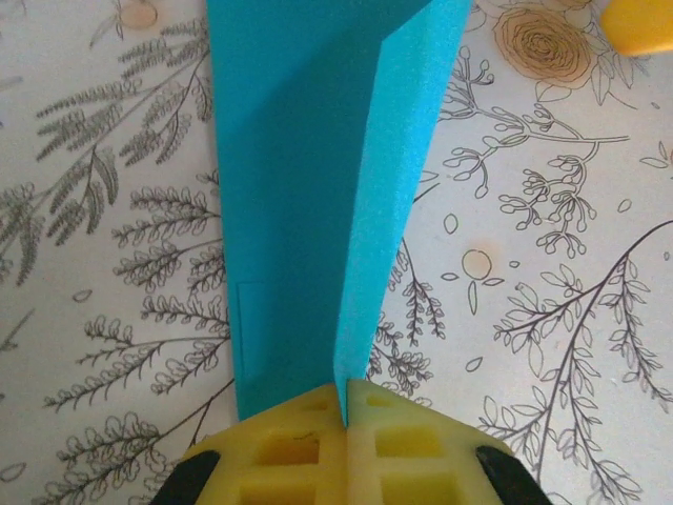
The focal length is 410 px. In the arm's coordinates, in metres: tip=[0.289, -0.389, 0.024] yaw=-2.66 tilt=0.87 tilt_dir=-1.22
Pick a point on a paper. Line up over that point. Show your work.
Paper: at (305, 189)
Spot straight below the gripper: (345, 404)
Offset right in the image ~ -0.012 m
Offset up in the image ~ 0.056 m
Image right, in the arm's axes = (cos(yaw), sin(yaw)) = (cos(-2.66), sin(-2.66)) = (-0.886, -0.463)
Image up, in the arm's axes = (-sin(yaw), cos(yaw)) = (0.463, -0.886)
Move = offset right * image right + offset up * image up = -0.012 * (-0.886, -0.463) + 0.056 * (0.463, -0.886) = (0.037, -0.044) m
New position = tip + move = (0.289, -0.389) + (0.037, -0.044) = (0.326, -0.433) m
Distance to move = sqrt(0.037**2 + (-0.044)**2) = 0.057 m
Lined up already (within 0.02 m)? 0.057 >= 0.02, so no
